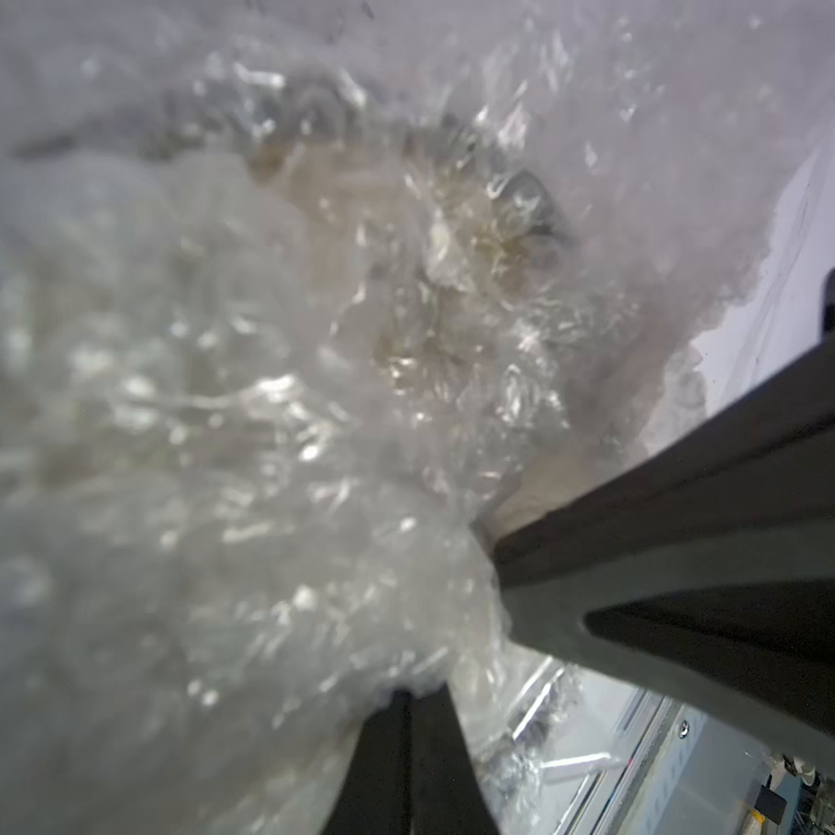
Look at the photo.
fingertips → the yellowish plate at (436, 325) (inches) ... 2.6
